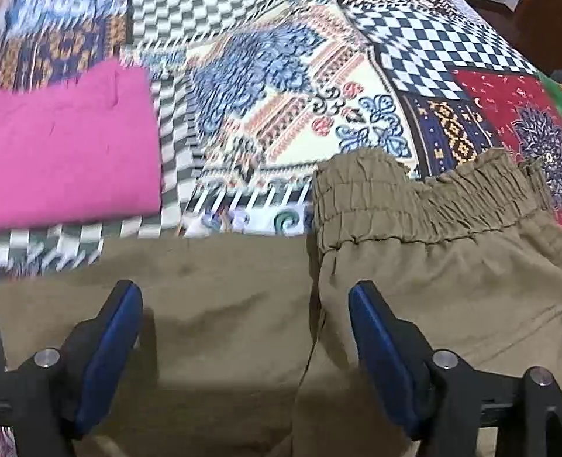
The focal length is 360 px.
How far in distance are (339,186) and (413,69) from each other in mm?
185

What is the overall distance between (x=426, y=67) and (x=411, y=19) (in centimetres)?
7.4

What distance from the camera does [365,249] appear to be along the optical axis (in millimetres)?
151

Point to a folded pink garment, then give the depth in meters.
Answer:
(38, 157), 0.222 meters

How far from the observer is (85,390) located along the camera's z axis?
6.5cm

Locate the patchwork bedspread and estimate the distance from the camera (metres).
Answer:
(272,64), 0.236 metres

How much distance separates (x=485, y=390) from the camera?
7.0 cm

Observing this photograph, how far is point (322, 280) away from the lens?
0.144m

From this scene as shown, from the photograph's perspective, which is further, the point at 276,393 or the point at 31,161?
the point at 31,161

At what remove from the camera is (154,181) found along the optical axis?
0.231m

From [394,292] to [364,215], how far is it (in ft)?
0.119

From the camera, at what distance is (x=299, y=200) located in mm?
208

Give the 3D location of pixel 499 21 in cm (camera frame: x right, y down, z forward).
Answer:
(134.2, -115.9, 157.7)

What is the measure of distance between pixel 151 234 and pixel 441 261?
0.564 feet

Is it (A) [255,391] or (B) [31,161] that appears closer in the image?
(A) [255,391]

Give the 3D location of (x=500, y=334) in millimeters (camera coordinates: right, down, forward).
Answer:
(103, 51, 140)

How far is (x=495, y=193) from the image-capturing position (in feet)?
0.621

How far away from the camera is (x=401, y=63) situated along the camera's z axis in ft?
0.898

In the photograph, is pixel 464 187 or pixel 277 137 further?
pixel 277 137
